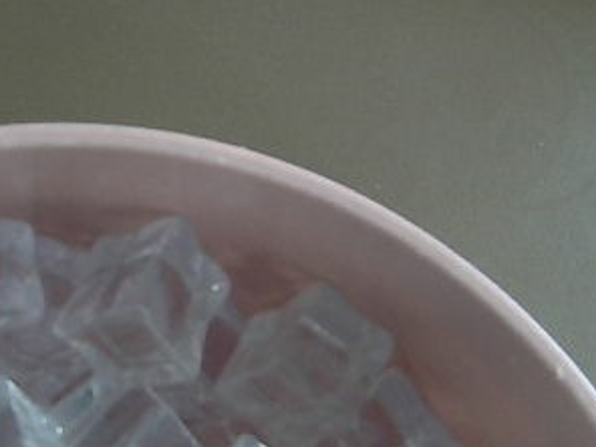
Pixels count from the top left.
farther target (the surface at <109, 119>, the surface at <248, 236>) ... surface at <109, 119>
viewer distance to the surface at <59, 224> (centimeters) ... 16.8
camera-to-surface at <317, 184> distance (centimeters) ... 14.2
